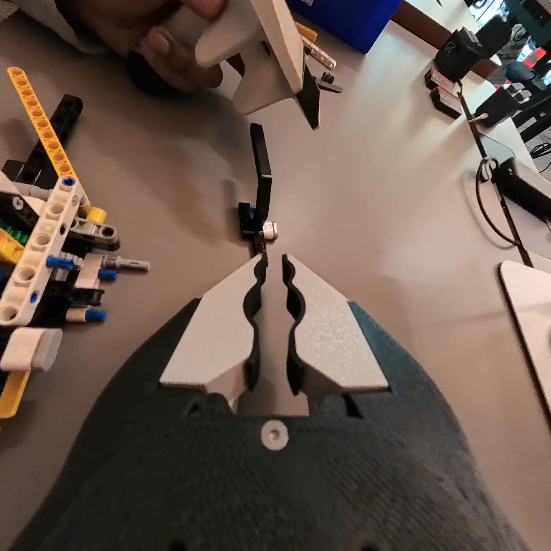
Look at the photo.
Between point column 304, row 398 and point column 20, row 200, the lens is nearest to point column 20, row 200.
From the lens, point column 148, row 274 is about 5.7 inches away.
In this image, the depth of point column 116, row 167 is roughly 6.5 inches.
